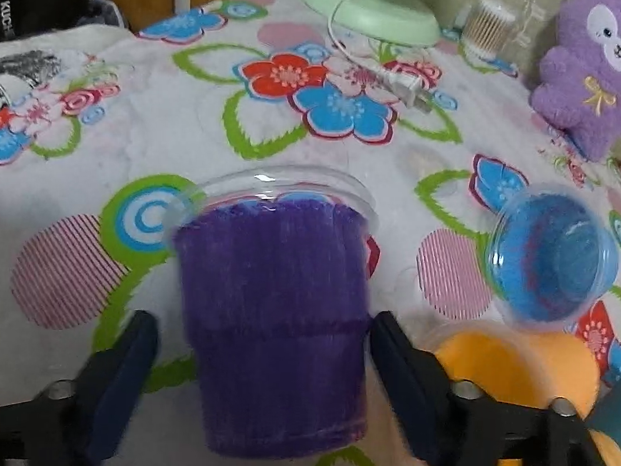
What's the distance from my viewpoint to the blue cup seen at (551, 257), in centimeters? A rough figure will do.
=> About 16cm.
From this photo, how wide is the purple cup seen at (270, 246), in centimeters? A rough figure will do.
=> Around 6cm across.
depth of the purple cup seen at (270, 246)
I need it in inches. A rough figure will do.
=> 4in.
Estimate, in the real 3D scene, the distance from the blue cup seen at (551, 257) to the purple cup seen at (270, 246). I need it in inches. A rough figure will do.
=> About 7in.
